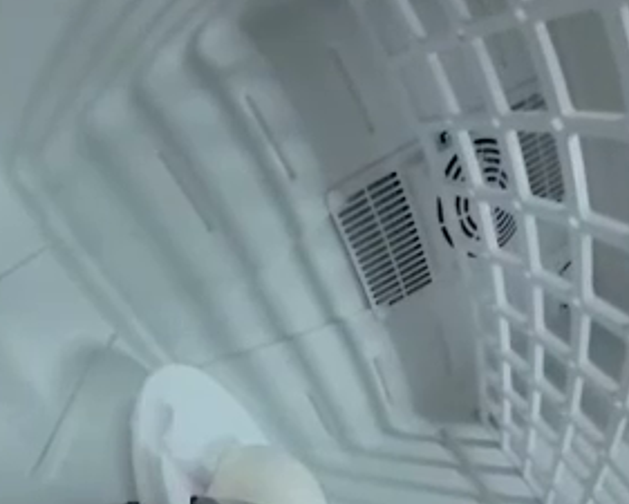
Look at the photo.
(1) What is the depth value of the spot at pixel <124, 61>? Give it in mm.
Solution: 157 millimetres
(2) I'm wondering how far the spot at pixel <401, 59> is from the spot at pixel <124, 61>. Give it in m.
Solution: 0.140 metres
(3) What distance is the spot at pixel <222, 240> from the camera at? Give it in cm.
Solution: 21.5 centimetres
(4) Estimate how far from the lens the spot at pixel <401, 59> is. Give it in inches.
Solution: 7.0 inches
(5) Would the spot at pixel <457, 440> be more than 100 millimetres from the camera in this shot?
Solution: Yep
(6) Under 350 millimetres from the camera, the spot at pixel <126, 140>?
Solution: Yep
